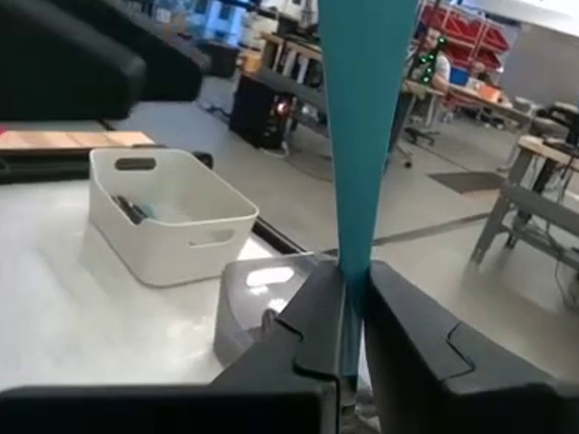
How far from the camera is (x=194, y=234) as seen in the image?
1.658ft

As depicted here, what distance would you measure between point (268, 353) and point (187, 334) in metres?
0.42

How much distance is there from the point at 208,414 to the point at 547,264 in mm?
3724

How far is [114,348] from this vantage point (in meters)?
0.43

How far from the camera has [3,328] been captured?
0.42 meters

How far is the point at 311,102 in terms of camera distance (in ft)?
12.16

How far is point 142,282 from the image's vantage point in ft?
1.71

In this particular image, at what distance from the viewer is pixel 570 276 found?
3.07m

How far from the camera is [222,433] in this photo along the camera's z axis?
3.7cm

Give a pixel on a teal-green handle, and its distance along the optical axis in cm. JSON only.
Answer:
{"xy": [357, 104], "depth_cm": 8.2}

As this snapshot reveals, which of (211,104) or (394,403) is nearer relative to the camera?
(394,403)

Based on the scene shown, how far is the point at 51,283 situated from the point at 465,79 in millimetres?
4984

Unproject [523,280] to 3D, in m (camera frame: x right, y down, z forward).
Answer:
(1.474, 0.400, 2.945)

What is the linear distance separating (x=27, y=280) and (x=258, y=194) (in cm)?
260.5

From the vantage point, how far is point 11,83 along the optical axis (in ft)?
0.27

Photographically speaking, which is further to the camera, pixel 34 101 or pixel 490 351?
pixel 34 101

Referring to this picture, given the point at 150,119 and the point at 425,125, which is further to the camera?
the point at 425,125

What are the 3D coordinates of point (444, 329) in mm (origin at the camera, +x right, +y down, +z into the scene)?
(23, 17, 71)
